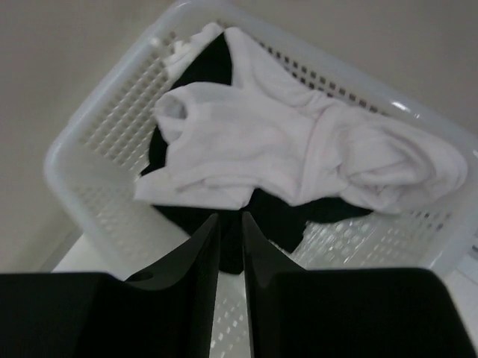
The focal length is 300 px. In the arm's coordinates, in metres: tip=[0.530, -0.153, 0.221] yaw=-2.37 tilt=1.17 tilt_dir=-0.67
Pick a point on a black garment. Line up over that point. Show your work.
Black garment: at (281, 221)
Spot straight below the gripper: (288, 243)
Gap right in the picture ≈ -0.006 m
Gap up in the picture ≈ 0.023 m
Picture right, in the arm's axes = (cos(yaw), sin(yaw)) = (cos(-2.37), sin(-2.37)) = (-0.717, -0.697)
Picture up, in the arm's axes = (-sin(yaw), cos(yaw)) = (0.697, -0.717)
Move = gap right × picture right + gap up × picture up = -0.006 × (-0.717, -0.697) + 0.023 × (0.697, -0.717) = (0.020, -0.012) m
Goal = tip + move = (0.530, -0.153) + (0.020, -0.012) = (0.550, -0.165) m
Length of the move = √(0.020² + (-0.012)²) = 0.023 m
Already lined up (within 0.02 m)? 0.023 ≥ 0.02, so no
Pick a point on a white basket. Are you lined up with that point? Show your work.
White basket: at (95, 159)
Spot straight below the gripper: (288, 243)
Gap right in the picture ≈ -0.204 m
Gap up in the picture ≈ 0.097 m
Picture right, in the arm's axes = (cos(yaw), sin(yaw)) = (cos(-2.37), sin(-2.37)) = (-0.717, -0.697)
Picture up, in the arm's axes = (-sin(yaw), cos(yaw)) = (0.697, -0.717)
Move = gap right × picture right + gap up × picture up = -0.204 × (-0.717, -0.697) + 0.097 × (0.697, -0.717) = (0.214, 0.073) m
Goal = tip + move = (0.530, -0.153) + (0.214, 0.073) = (0.744, -0.080) m
Length of the move = √(0.214² + 0.073²) = 0.226 m
Lined up (within 0.02 m)? 0.226 ≥ 0.02, so no
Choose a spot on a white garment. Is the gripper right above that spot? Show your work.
White garment: at (269, 133)
Spot straight below the gripper: (288, 243)
Gap right in the picture ≈ -0.003 m
Gap up in the picture ≈ 0.102 m
Picture right, in the arm's axes = (cos(yaw), sin(yaw)) = (cos(-2.37), sin(-2.37)) = (-0.717, -0.697)
Picture up, in the arm's axes = (-sin(yaw), cos(yaw)) = (0.697, -0.717)
Move = gap right × picture right + gap up × picture up = -0.003 × (-0.717, -0.697) + 0.102 × (0.697, -0.717) = (0.073, -0.071) m
Goal = tip + move = (0.530, -0.153) + (0.073, -0.071) = (0.603, -0.224) m
Length of the move = √(0.073² + (-0.071)²) = 0.102 m
Lined up (within 0.02 m)? 0.102 ≥ 0.02, so no
